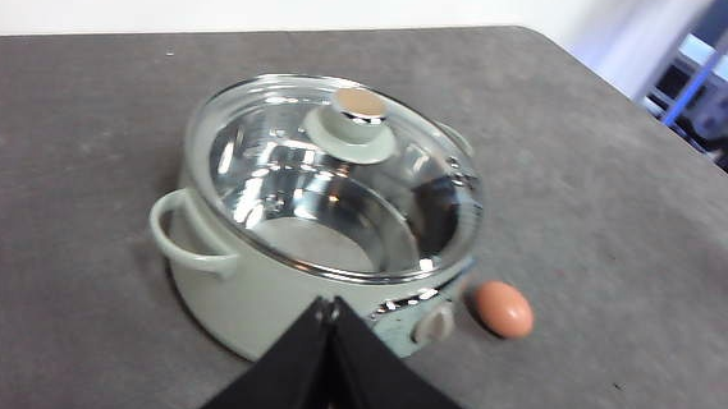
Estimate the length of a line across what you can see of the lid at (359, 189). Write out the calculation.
Actual span ≈ 23.1 cm
Edges: (194, 118), (473, 238)
Span in pixels = √((473 − 194)² + (238 − 118)²) = 304 px
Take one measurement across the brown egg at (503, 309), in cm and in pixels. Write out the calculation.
Actual span ≈ 4.4 cm
Edges: (487, 326), (520, 293)
Span in pixels = √((520 − 487)² + (326 − 293)²) = 47 px
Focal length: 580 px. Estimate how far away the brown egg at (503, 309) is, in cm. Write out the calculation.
Depth = focal length × actual span ÷ span in pixels = 580 × 4.4 ÷ 47 = 54.3 cm
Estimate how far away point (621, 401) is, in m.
0.521
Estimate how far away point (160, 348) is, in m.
0.448
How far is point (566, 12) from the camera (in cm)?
119.4
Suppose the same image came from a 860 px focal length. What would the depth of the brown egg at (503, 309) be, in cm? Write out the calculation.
Depth = focal length × actual span ÷ span in pixels = 860 × 4.4 ÷ 47 = 80.5 cm
